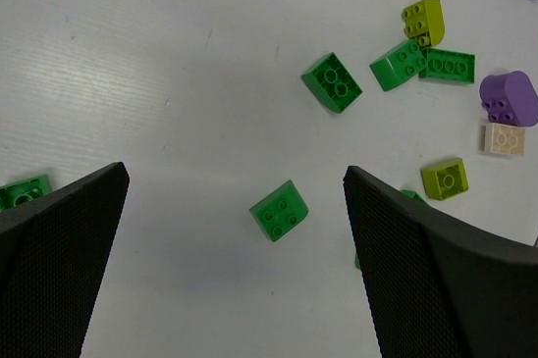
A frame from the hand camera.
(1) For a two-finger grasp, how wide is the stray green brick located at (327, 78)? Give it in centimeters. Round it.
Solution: Around 5 cm.
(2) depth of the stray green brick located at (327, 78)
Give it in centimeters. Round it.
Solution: Around 36 cm.
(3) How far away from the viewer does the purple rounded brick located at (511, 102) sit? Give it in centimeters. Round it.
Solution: Around 40 cm.
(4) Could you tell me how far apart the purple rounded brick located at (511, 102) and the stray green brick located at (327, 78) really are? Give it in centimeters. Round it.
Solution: Around 20 cm.
